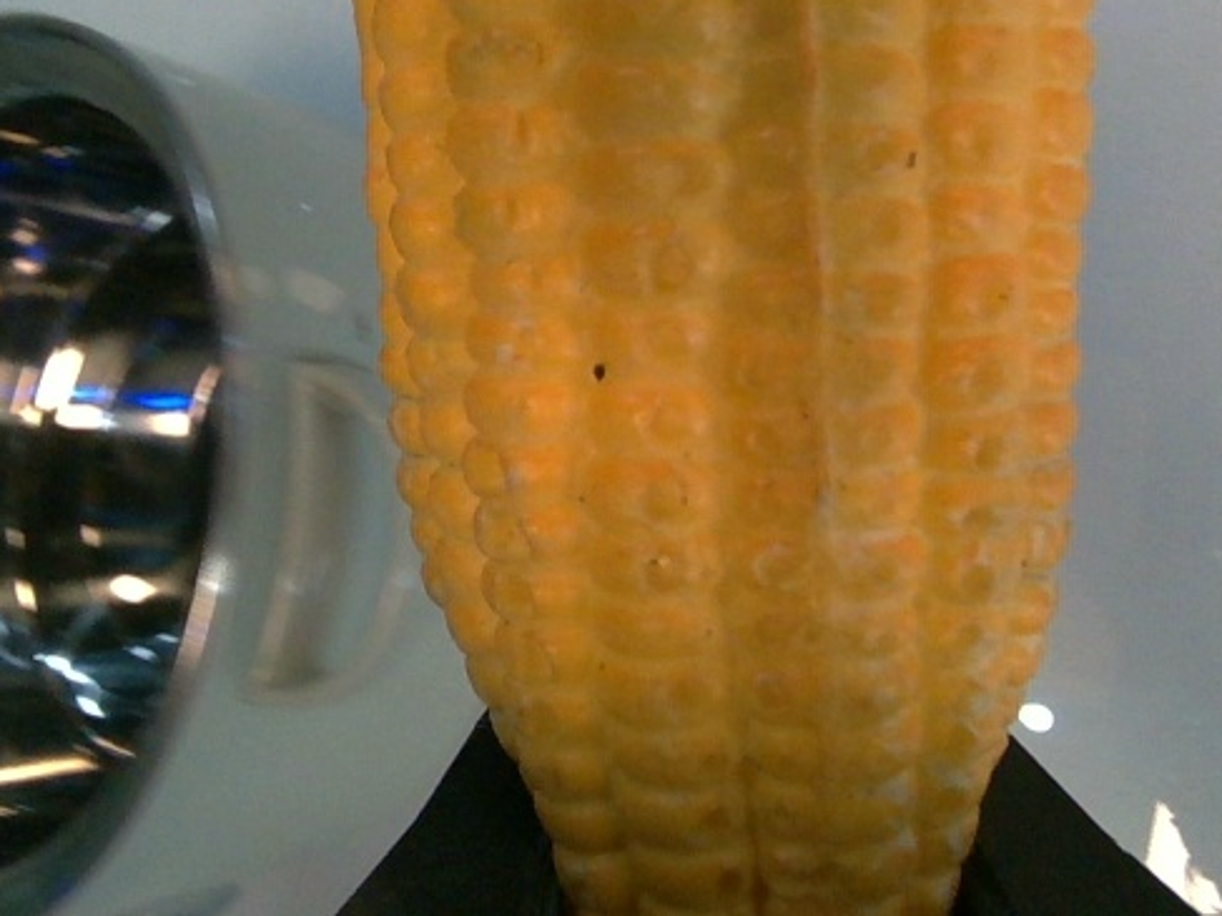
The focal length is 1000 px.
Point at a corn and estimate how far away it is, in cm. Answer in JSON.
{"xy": [728, 46], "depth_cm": 5.8}
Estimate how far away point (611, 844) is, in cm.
6.6
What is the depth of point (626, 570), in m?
0.061
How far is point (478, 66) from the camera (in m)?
0.061
